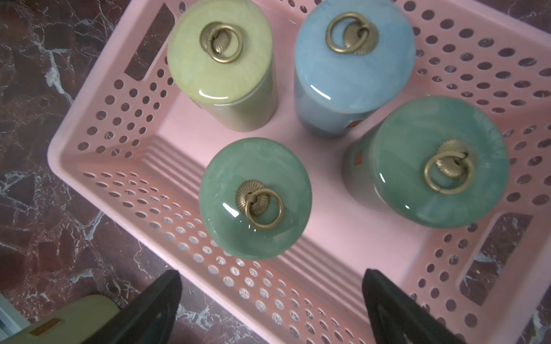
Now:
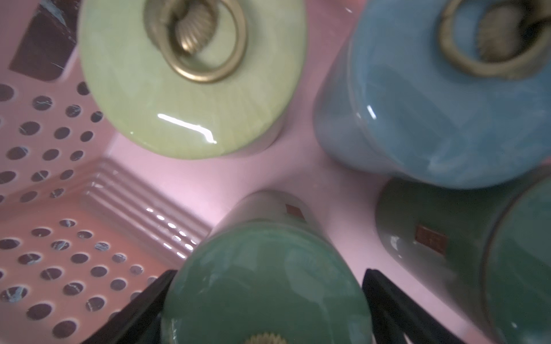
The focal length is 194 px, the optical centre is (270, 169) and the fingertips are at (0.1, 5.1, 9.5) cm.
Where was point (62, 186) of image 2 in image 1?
[132, 150]
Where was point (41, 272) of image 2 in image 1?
[121, 202]
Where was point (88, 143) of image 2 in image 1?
[149, 123]
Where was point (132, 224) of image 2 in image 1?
[170, 180]
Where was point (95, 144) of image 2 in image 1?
[153, 125]
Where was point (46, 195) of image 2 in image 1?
[123, 154]
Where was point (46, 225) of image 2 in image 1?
[122, 172]
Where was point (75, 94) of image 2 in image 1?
[148, 90]
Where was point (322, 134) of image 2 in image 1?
[298, 111]
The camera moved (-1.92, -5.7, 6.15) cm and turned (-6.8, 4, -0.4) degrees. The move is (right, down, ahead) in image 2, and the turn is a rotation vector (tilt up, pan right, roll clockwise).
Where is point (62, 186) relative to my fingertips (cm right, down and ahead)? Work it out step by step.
Match in image 1: (132, 150)
Lens distortion: small
Corrected for the turn = (132, 150) rotated by (6.8, -4, 0.4) degrees = (108, 124)
Disparity in y = 124 − 186 = -62 px
Pixels from centre = 124 − 169 = -45 px
Depth = (focal length × move down − pixels from centre × move ahead) ÷ disparity = (194 × (-5.7) − (-45) × 6.15) ÷ (-62) = (-1105.8 − (-276.75)) ÷ (-62) = -829.05 ÷ (-62) = 13.4 cm
Right of the camera = (x − centre x) × depth ÷ focal length = (62 − 270) × 13.4 ÷ 194 = -14.4 cm
Down from the camera = (y − centre y) × depth ÷ focal length = (186 − 169) × 13.4 ÷ 194 = 1.2 cm
Offset = (right, down, depth) − fingertips = (-14.4, 1.2, 13.4) − (0.1, 5.1, 9.5) = (-14.5, -3.9, 3.9) cm
Between the fingers? no
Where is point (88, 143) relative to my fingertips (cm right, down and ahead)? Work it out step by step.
Match in image 1: (149, 123)
Lens distortion: small
Corrected for the turn = (149, 123) rotated by (6.8, -4, 0.4) degrees = (125, 94)
Disparity in y = 94 − 143 = -49 px
Pixels from centre = 94 − 169 = -75 px
Depth = (focal length × move down − pixels from centre × move ahead) ÷ disparity = (194 × (-5.7) − (-75) × 6.15) ÷ (-49) = (-1105.8 − (-461.25)) ÷ (-49) = -644.55 ÷ (-49) = 13.2 cm
Right of the camera ≈ -12.5 cm
Down from the camera ≈ -1.6 cm
Offset = (right, down, depth) − fingertips = (-12.5, -1.6, 13.2) − (0.1, 5.1, 9.5) = (-12.6, -6.7, 3.7) cm
Between the fingers? no
